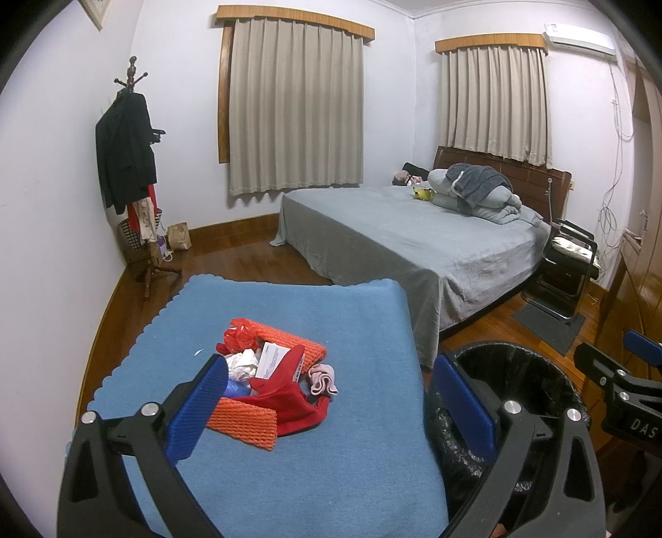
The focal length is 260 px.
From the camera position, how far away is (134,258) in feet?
5.16

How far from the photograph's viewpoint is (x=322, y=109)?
2254 mm

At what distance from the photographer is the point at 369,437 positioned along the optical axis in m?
0.30

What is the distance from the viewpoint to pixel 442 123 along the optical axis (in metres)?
2.48

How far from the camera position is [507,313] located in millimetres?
1326

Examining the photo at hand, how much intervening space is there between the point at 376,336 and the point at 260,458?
12.45 inches

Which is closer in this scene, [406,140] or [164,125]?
[164,125]

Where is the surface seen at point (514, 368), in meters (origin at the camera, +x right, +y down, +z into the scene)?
(0.381, 0.179, 0.400)

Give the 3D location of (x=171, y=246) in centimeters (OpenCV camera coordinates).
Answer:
(-157.3, -34.7, 212.5)

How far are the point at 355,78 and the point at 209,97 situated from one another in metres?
1.60

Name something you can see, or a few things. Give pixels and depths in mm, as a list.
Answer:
- blue mat [314,464]: 264 mm
- white paper ball [242,363]: 329 mm
- red cloth [289,406]: 291 mm
- red crinkly bag [238,333]: 376 mm
- bed [413,240]: 1081 mm
- small pink cloth [322,378]: 344 mm

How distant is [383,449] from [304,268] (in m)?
1.66

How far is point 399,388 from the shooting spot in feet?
1.24

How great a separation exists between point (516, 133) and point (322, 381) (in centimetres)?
282.9

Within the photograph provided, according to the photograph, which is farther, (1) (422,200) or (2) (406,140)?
(2) (406,140)

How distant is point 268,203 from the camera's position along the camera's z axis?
2.56 meters

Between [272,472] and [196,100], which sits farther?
[196,100]

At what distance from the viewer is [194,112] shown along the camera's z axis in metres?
1.74
